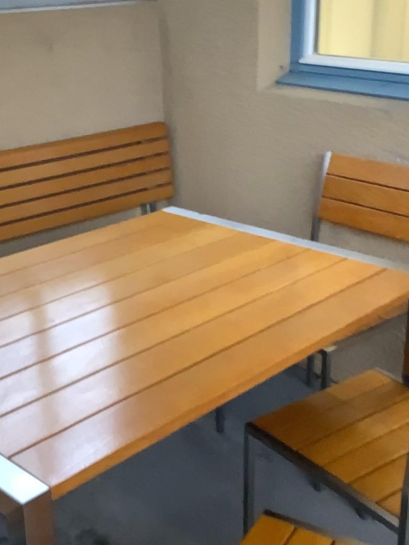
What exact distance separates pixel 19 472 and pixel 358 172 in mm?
1687

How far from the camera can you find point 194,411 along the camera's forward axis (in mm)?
1401

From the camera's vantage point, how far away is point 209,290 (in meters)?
1.85

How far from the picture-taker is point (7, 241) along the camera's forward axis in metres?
2.91

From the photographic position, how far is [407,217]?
2.47 metres

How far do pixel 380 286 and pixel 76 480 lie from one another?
925 mm

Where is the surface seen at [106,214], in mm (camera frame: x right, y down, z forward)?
(-385, -230, 3210)

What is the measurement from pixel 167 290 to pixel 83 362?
377mm

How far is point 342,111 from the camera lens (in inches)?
105

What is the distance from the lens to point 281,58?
2849 mm

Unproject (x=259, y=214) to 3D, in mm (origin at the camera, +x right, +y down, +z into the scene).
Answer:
(202, -216, 3042)

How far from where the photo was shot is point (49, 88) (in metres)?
2.97

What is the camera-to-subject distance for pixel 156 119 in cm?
332

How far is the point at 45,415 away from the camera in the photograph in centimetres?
135

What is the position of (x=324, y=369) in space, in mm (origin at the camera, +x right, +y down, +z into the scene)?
(344, 282, 2358)
